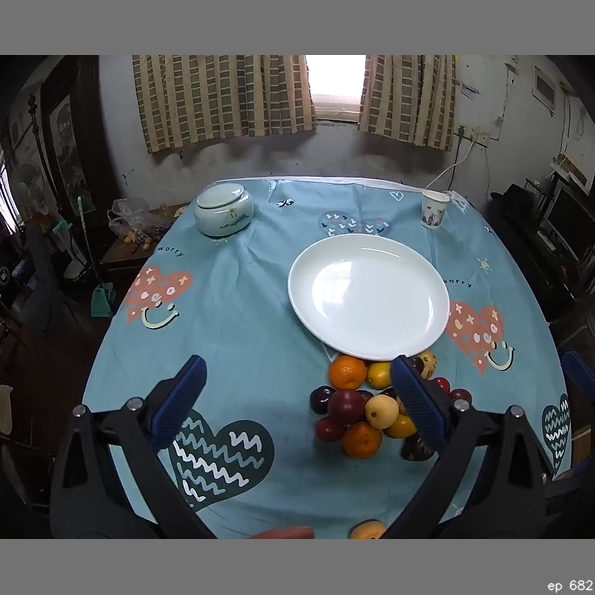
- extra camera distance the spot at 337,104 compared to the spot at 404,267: 39.8 cm
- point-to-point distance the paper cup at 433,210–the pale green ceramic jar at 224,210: 46.7 cm
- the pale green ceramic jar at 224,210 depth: 42.4 cm
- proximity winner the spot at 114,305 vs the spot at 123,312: The spot at 123,312
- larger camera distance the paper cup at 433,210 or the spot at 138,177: The spot at 138,177
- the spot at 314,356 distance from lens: 29.2 cm
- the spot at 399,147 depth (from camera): 87.9 cm
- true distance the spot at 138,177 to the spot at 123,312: 122.5 cm
